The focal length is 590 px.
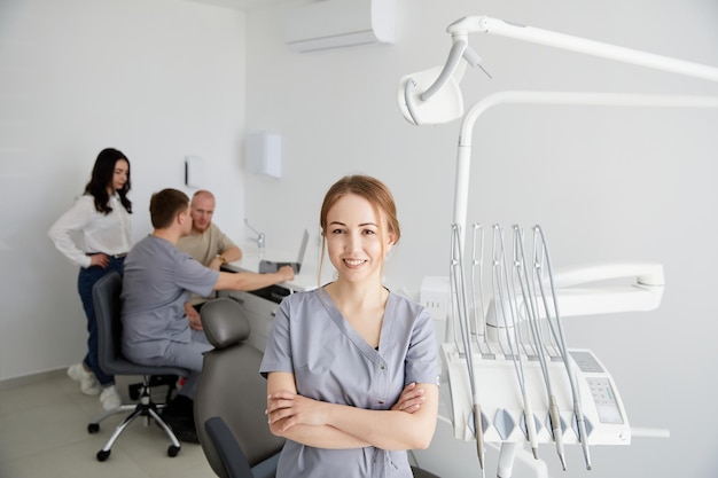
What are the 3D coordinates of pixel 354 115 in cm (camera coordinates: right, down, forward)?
(-2, -76, 364)

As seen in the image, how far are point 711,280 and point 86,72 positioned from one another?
143 inches

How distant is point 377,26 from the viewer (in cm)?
325

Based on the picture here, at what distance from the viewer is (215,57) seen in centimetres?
436

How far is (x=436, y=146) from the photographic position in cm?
315

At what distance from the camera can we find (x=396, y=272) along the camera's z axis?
11.1 feet

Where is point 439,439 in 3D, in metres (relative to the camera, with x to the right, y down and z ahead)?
(0.29, 0.72, 2.13)

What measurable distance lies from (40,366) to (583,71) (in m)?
3.62

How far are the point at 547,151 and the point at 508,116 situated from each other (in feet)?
0.86

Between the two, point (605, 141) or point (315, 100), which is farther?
point (315, 100)

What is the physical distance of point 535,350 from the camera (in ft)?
4.87

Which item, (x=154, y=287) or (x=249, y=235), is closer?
(x=154, y=287)

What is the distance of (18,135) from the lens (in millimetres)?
3570

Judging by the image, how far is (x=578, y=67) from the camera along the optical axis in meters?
2.49

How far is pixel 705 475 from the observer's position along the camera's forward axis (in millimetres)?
2275

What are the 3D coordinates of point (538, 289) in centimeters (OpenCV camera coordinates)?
(48, 13, 159)

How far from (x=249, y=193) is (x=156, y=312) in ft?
5.99

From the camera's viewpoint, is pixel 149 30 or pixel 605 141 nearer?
pixel 605 141

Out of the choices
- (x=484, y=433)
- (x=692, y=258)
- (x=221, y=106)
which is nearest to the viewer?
(x=484, y=433)

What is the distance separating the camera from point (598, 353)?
2529mm

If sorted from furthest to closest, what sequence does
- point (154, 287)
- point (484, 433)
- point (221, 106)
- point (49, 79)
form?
point (221, 106)
point (49, 79)
point (154, 287)
point (484, 433)

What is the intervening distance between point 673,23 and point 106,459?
3123 mm

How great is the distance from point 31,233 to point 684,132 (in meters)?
3.59
